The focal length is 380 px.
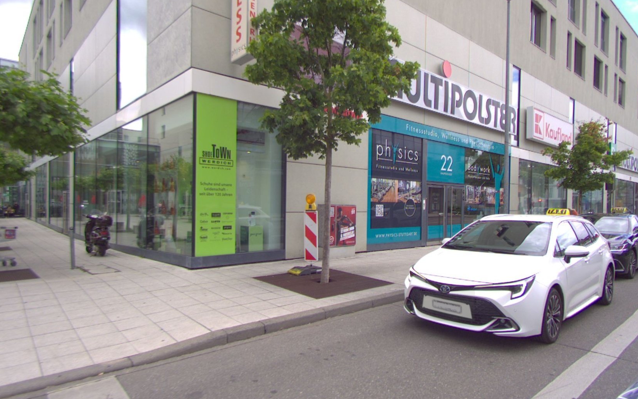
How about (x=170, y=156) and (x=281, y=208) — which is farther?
(x=170, y=156)

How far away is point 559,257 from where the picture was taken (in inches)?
191

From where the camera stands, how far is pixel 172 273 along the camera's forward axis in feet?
25.0

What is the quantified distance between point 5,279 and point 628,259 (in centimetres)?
1294

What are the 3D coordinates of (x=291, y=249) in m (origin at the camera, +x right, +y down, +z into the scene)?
(-0.71, 1.23, 9.76)

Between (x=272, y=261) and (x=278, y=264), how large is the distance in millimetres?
454

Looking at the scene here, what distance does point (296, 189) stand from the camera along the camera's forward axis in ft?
32.3

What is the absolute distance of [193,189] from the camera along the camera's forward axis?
8.09m

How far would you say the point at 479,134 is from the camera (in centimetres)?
1589

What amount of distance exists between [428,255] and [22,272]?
8.37 meters

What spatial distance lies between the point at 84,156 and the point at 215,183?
1806 inches

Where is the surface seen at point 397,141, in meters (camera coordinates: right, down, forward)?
(2.54, -1.81, 12.52)

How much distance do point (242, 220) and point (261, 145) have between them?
6.29 feet

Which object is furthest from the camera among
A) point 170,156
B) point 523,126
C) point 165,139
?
point 523,126

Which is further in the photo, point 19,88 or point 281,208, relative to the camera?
point 281,208

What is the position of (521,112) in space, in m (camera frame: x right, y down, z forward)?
(9.73, -4.01, 18.49)

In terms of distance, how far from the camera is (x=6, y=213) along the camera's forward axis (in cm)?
3531

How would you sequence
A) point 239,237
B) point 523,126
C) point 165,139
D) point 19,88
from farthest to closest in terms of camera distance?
point 523,126
point 165,139
point 239,237
point 19,88

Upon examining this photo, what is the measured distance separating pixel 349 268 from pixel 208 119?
441 centimetres

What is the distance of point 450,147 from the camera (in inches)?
573

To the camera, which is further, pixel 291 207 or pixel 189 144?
pixel 291 207

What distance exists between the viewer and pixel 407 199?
1284 cm

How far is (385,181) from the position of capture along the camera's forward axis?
39.9 feet
